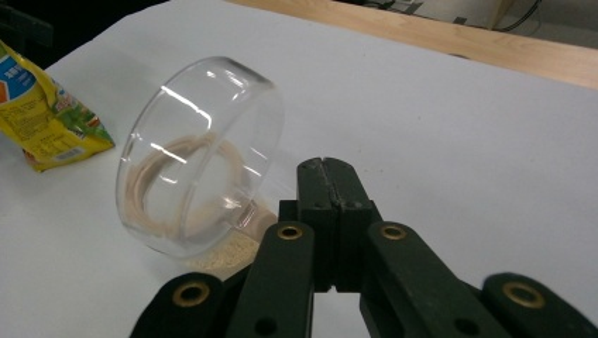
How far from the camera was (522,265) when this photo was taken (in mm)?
208

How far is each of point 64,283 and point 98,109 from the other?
0.238 m

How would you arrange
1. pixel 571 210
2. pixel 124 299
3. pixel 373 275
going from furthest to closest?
pixel 124 299 > pixel 571 210 > pixel 373 275

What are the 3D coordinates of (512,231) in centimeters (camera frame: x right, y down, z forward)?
(15.6, 4.6, 22.2)

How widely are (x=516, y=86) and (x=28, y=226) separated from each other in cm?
51.3

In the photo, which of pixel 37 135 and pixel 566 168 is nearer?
pixel 566 168

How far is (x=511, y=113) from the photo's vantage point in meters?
0.282

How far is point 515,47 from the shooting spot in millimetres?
360

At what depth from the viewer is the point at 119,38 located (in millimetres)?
517

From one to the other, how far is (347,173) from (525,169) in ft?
0.724

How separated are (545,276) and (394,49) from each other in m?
0.275

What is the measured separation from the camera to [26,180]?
35.5 centimetres

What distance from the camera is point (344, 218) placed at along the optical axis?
8.0 centimetres

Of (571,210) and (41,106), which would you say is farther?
(41,106)

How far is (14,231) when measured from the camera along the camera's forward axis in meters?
0.314

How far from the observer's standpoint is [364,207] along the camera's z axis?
0.265 feet

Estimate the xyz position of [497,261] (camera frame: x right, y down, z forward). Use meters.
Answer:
(0.139, 0.065, 0.213)

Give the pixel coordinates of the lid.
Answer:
[200, 149]
